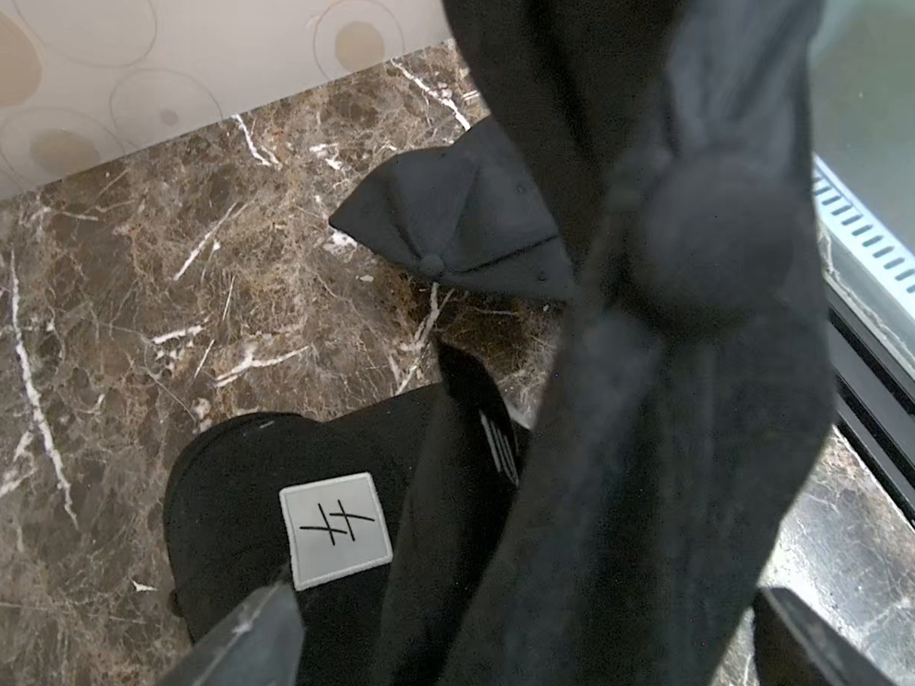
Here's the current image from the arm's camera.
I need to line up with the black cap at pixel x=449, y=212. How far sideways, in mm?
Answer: Left by 47 mm
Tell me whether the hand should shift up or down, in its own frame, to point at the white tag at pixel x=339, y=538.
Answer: Down
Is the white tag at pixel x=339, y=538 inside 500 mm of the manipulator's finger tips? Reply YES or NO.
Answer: YES
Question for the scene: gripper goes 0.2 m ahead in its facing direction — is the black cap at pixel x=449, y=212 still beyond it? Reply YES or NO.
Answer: YES
